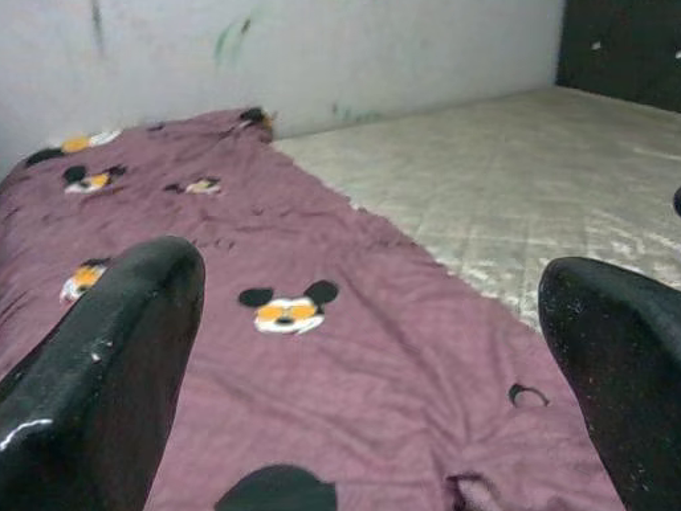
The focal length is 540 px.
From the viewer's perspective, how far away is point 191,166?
1.167m

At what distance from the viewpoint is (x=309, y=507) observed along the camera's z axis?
458 mm

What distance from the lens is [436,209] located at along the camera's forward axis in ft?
3.344

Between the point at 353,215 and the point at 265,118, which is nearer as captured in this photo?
the point at 353,215

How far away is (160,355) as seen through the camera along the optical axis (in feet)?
0.266

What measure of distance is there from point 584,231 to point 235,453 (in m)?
0.693

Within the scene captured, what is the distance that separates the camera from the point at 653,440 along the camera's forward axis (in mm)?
71

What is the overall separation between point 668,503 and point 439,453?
0.458 meters

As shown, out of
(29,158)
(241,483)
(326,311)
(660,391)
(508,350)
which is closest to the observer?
(660,391)

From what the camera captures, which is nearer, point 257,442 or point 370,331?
point 257,442

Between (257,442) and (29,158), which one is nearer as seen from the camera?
(257,442)

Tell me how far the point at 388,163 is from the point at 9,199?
2.623 feet

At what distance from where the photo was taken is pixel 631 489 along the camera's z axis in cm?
7.7

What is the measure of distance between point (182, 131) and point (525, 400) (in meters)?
1.019

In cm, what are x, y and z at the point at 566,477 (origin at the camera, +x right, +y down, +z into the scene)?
(16.5, 16.2, 39.8)

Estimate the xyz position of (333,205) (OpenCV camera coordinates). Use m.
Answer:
(-0.013, -0.093, 0.993)

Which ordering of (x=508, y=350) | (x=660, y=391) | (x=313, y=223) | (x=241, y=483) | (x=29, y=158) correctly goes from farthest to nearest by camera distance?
(x=29, y=158) > (x=313, y=223) > (x=508, y=350) > (x=241, y=483) > (x=660, y=391)

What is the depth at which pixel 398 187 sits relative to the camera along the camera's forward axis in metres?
1.126

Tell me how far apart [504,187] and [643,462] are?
1085 millimetres

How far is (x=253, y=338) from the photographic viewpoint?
0.676 metres

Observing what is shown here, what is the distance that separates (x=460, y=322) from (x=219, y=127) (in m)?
0.876

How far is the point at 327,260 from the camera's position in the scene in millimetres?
828

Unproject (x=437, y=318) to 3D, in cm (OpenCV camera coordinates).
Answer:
(12.3, 7.8, 68.1)
